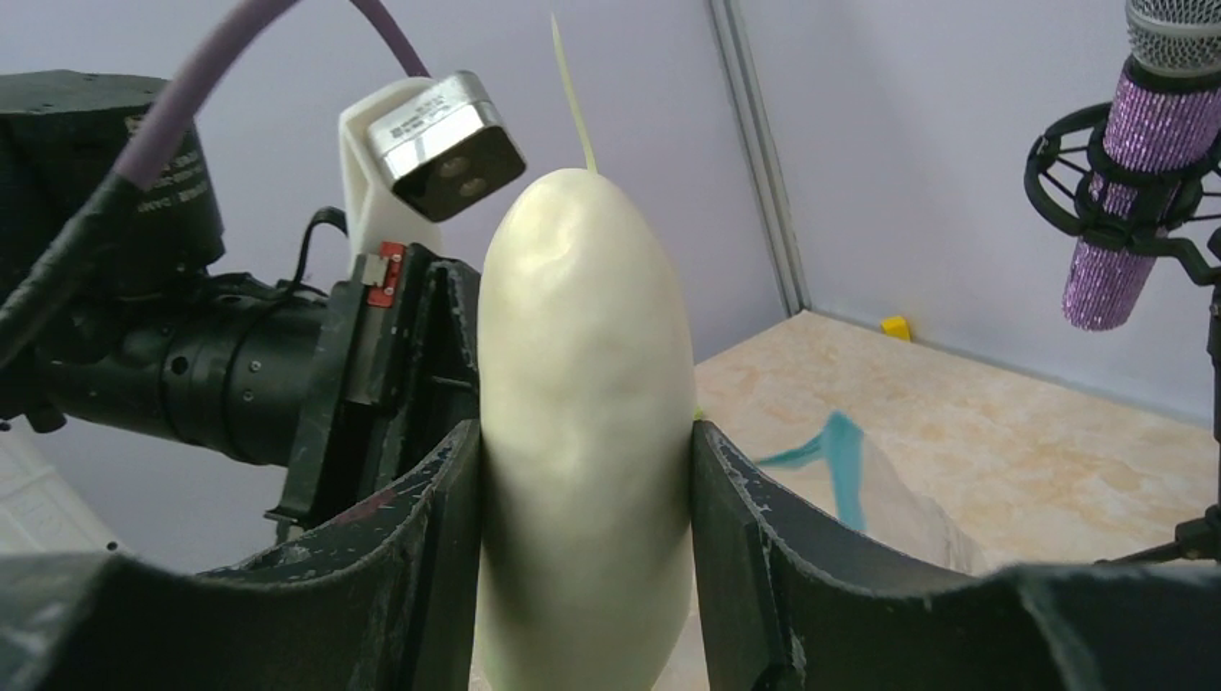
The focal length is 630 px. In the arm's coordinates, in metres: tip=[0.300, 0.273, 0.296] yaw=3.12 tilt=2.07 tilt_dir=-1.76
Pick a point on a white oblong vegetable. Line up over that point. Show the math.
White oblong vegetable: at (586, 366)
Going straight down, the gripper lands: below the picture
Offset right in the picture: about 0.006 m
Offset up in the picture: about -0.023 m, ignoring height (the point only appears above the landing spot because of the viewpoint)
Picture right, in the arm's axes = (cos(yaw), sin(yaw)) = (cos(3.12), sin(3.12)) = (-1.000, 0.022)
Picture up, in the arm's axes = (-sin(yaw), cos(yaw)) = (-0.022, -1.000)
Move = offset right * picture right + offset up * picture up = 0.006 * (-1.000, 0.022) + (-0.023) * (-0.022, -1.000) = (-0.005, 0.023) m
New position = tip + move = (0.300, 0.273) + (-0.005, 0.023) = (0.295, 0.296) m
Length of the move = sqrt((-0.005)^2 + 0.023^2) = 0.024 m
Already lined up (within 0.02 m)? 0.024 >= 0.02, so no
